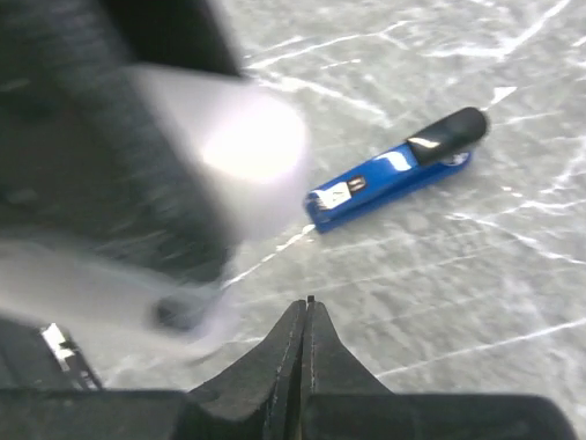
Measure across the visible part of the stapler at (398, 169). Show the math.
Real span ≈ 15.2 cm
Opposite edges: (308, 215), (488, 125)
Apparent span = √((488 − 308)² + (215 − 125)²) = 201 px
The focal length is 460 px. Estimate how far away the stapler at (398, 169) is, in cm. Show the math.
Depth = focal length × real span / apparent span = 460 × 15.2 / 201 = 34.8 cm
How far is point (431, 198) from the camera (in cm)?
38.6
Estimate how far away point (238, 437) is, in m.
0.04
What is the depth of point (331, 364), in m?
0.09
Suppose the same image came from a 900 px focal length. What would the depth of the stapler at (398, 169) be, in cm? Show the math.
Depth = focal length × real span / apparent span = 900 × 15.2 / 201 = 68.1 cm
